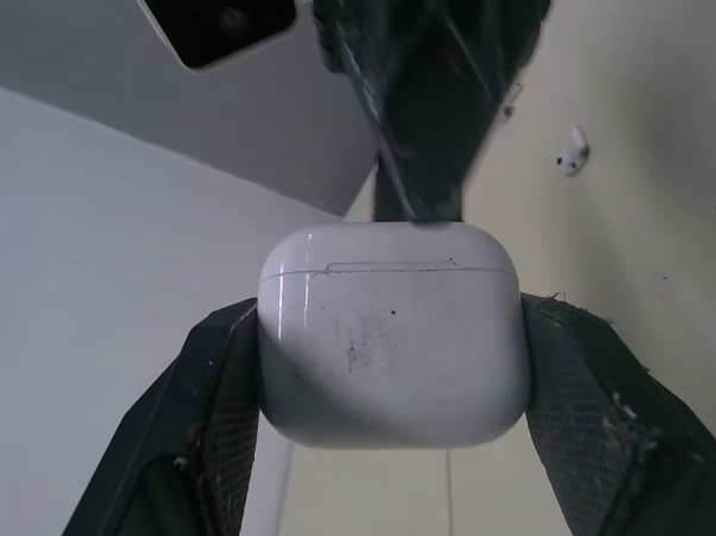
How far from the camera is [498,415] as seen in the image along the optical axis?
0.271 feet

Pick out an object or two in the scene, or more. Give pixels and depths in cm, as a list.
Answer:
- earbud case (393, 331): 8.3 cm

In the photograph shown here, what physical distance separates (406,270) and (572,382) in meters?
0.033

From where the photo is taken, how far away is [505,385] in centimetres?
8.3

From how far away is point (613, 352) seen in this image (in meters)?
0.069

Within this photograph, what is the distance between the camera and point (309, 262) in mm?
88

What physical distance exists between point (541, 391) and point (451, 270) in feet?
0.088

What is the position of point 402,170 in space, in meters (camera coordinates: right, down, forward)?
(0.008, -0.017, 0.084)

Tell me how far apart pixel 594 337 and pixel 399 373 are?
0.032m

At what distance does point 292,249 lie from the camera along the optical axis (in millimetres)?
90

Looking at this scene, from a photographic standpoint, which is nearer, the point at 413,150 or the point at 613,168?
the point at 413,150

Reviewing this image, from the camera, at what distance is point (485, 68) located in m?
0.081

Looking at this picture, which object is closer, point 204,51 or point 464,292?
point 464,292

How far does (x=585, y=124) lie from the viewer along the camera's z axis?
0.289m

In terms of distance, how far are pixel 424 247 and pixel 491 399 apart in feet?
0.098

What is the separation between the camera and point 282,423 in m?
0.083

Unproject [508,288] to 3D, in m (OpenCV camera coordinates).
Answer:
(0.029, 0.004, 0.089)

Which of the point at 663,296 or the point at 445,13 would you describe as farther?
the point at 663,296
